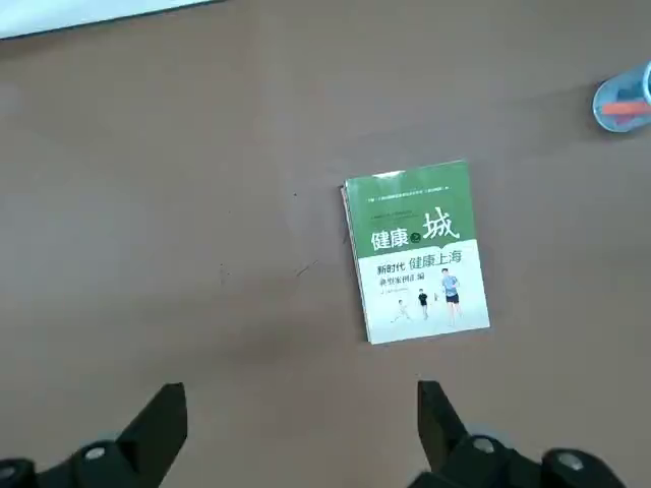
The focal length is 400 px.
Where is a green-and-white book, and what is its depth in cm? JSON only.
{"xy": [417, 253], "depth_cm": 56.0}
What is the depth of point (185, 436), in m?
0.14
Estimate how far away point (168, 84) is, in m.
0.59
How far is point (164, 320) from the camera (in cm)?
60.8
